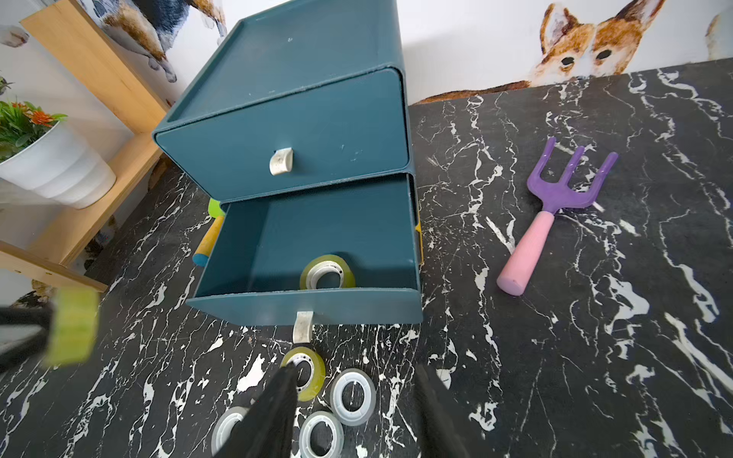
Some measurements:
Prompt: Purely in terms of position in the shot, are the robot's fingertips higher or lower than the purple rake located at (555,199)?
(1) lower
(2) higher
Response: 1

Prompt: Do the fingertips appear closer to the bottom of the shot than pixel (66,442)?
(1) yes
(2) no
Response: 2

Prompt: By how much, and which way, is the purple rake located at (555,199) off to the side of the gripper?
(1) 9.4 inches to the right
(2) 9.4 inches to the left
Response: 1

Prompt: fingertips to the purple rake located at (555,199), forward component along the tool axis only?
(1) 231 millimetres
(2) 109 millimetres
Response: 1

